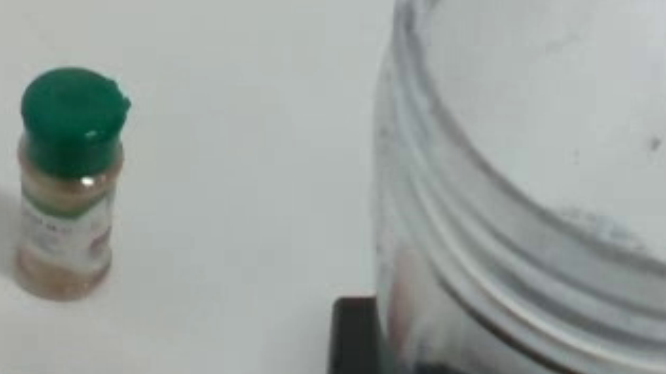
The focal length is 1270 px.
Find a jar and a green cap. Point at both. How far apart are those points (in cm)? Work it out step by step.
Jar: at (70, 153), depth ~ 45.3 cm
Green cap: at (75, 108), depth ~ 45.3 cm
Gap across the image ~ 1.6 cm
Depth gap = 45.3 - 45.3 = 0.0 cm
Total distance = sqrt(gap across the image**2 + depth gap**2) = sqrt(1.6**2 + 0.0**2) = 1.6 cm
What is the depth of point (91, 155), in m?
0.457
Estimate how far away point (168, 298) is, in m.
0.535
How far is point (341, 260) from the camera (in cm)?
56.5
